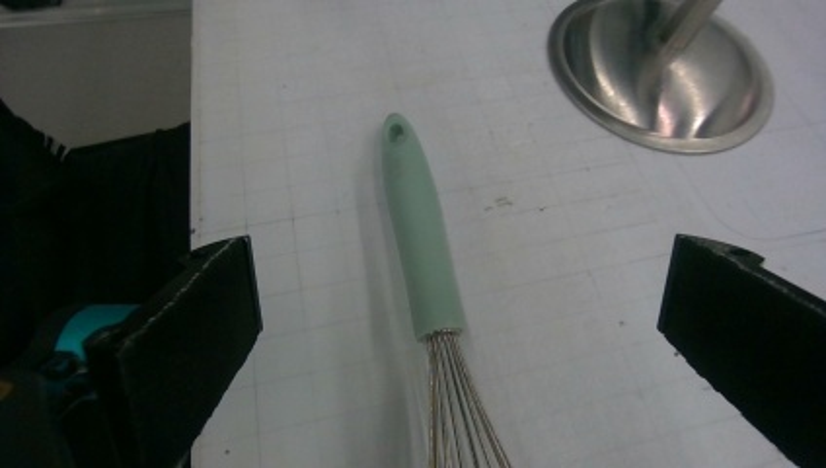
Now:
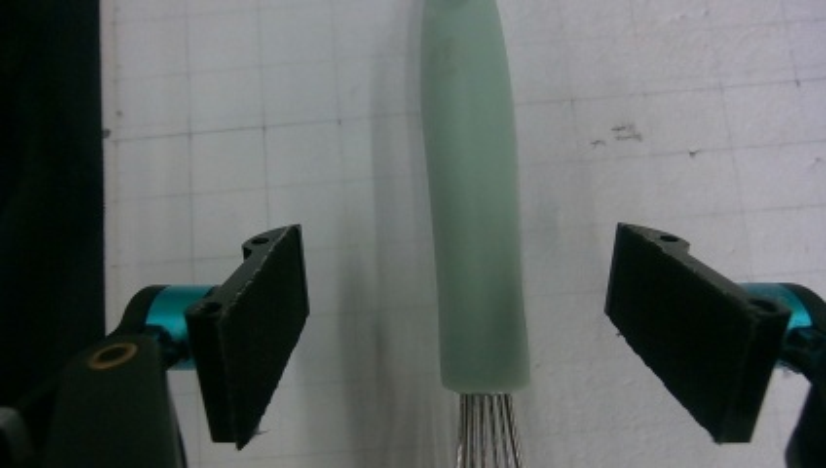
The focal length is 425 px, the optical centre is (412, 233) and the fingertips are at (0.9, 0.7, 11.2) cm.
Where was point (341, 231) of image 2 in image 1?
[344, 271]
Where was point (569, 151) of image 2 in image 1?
[473, 214]
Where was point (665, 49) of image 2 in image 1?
[516, 159]
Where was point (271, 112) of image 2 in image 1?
[296, 210]
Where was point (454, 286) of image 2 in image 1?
[415, 278]
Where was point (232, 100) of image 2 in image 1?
[272, 206]
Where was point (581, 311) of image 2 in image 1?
[495, 302]
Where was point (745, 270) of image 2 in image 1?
[585, 267]
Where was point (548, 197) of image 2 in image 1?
[465, 240]
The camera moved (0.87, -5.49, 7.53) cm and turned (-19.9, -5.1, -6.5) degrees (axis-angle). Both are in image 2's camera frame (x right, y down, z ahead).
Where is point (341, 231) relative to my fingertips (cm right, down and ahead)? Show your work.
Match in image 1: (344, 271)
Lens distortion: small
Corrected for the turn = (344, 271) rotated by (19.9, 5.1, 6.5) degrees = (386, 115)
Disparity in y = 115 - 231 = -116 px
Pixels from centre = 115 - 233 = -118 px
Depth = (focal length * move down - pixels from centre * move ahead) / disparity = (425 * (-5.49) - (-118) * 7.53) / (-116) = (-2333.25 - (-888.54)) / (-116) = -1444.71 / (-116) = 12.5 cm
Right of the camera = (x - centre x) * depth / focal length = (341 - 412) * 12.5 / 425 = -2.1 cm
Down from the camera = (y - centre y) * depth / focal length = (231 - 233) * 12.5 / 425 = -0.1 cm
From the fingertips = (right, down, depth) - fingertips = (-2.1, -0.1, 12.5) - (0.9, 0.7, 11.2) = (-3.0, -0.8, 1.3) cm
Would closing now pinch that exact spot? maybe
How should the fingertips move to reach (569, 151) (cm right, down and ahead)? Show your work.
Match in image 1: (473, 214)
Lens distortion: small
Corrected for the turn = (473, 214) rotated by (19.9, 5.1, 6.5) degrees = (530, 66)
Disparity in y = 66 - 151 = -85 px
Pixels from centre = 66 - 233 = -167 px
Depth = (focal length * move down - pixels from centre * move ahead) / disparity = (425 * (-5.49) - (-167) * 7.53) / (-85) = (-2333.25 - (-1257.51)) / (-85) = -1075.74 / (-85) = 12.7 cm
Right of the camera = (x - centre x) * depth / focal length = (569 - 412) * 12.7 / 425 = 4.7 cm
Down from the camera = (y - centre y) * depth / focal length = (151 - 233) * 12.7 / 425 = -2.5 cm
From the fingertips = (right, down, depth) - fingertips = (4.7, -2.5, 12.7) - (0.9, 0.7, 11.2) = (3.8, -3.2, 1.5) cm
Would closing now pinch that exact spot? no
